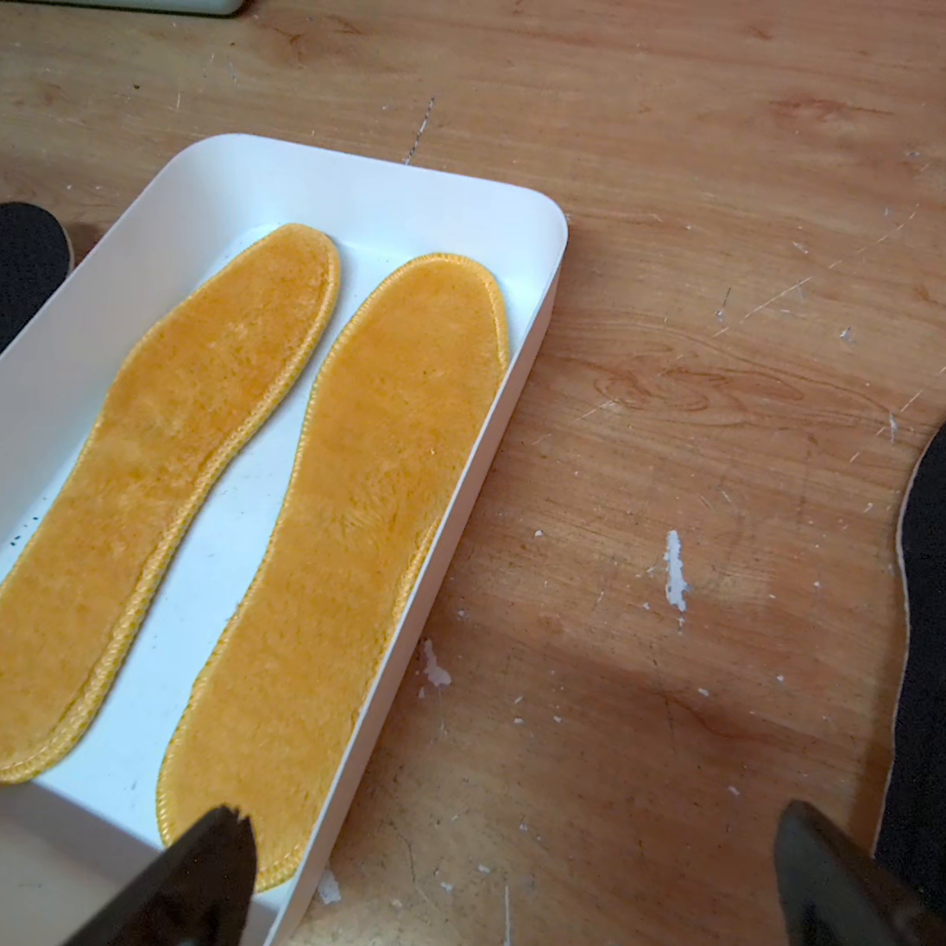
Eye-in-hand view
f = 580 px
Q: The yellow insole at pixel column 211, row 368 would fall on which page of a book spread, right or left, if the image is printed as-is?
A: Left
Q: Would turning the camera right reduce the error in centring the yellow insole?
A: No
